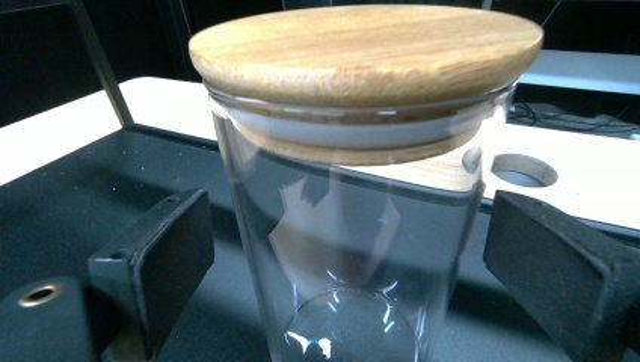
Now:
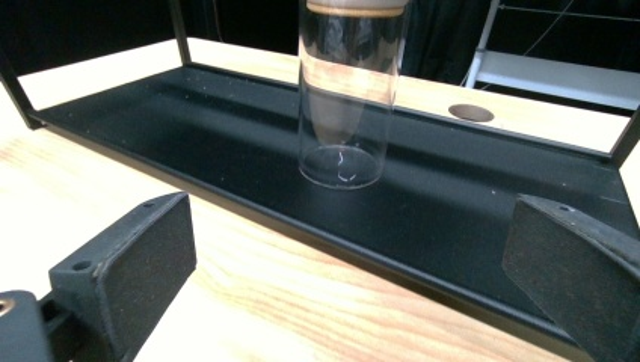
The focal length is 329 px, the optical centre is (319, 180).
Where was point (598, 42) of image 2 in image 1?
[604, 27]
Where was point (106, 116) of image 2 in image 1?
out of view
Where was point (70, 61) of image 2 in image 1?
[28, 105]
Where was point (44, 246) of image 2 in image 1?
out of view
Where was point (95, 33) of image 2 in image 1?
[56, 72]
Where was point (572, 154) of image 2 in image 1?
out of view
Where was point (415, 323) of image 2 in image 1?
out of view
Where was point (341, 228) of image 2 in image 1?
out of view
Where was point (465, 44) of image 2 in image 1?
hidden
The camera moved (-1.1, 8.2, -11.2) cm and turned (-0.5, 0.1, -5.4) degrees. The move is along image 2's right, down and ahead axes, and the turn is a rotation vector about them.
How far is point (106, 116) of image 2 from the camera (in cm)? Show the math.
In image 1: out of view, so can't triangulate
Depth by eye ~ 31.8 cm
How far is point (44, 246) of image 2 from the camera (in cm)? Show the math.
In image 1: out of view, so can't triangulate
Depth by eye ~ 20.0 cm
